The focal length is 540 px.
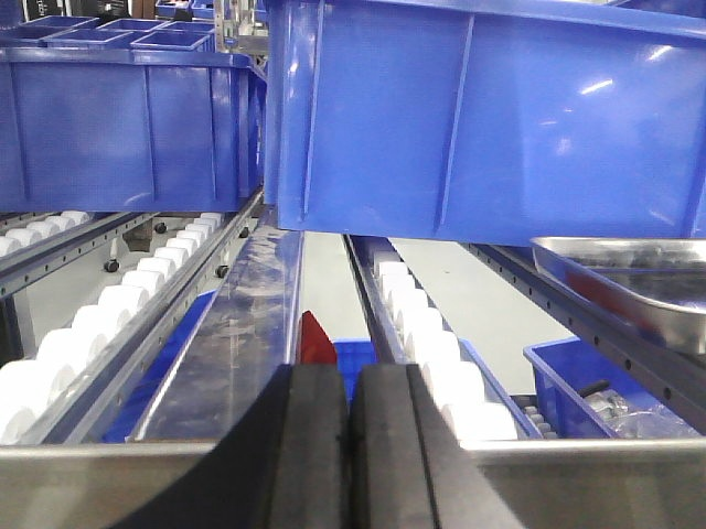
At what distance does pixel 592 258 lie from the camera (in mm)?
385

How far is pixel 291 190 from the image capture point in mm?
402

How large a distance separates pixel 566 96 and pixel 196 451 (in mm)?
353

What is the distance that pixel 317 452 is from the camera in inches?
3.02

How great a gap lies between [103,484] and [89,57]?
51.2cm

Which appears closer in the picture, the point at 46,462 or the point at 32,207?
the point at 46,462

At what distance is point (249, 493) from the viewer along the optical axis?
0.066 m

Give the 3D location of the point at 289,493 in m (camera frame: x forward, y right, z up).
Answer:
(0.068, -0.006, -0.031)

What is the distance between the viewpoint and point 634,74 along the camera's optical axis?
38.6cm

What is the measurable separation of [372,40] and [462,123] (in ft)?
0.285

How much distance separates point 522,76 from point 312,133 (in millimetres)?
151

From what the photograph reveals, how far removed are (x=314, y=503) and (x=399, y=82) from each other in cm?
34.4

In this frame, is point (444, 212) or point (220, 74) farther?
point (220, 74)

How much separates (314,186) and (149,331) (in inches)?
6.04

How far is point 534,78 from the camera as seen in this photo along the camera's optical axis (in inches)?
15.07

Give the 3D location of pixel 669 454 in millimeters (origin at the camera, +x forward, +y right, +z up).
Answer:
(151, 91, -59)

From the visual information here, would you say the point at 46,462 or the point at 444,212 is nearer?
the point at 46,462

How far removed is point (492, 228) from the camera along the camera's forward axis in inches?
16.45

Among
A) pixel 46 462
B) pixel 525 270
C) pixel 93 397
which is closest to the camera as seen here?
pixel 46 462

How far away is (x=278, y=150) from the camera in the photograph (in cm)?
42.4

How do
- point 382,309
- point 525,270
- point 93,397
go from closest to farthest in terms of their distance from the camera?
1. point 93,397
2. point 382,309
3. point 525,270

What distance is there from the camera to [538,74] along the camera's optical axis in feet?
1.252

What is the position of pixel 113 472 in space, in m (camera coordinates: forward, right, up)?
(0.144, -0.058, -0.061)
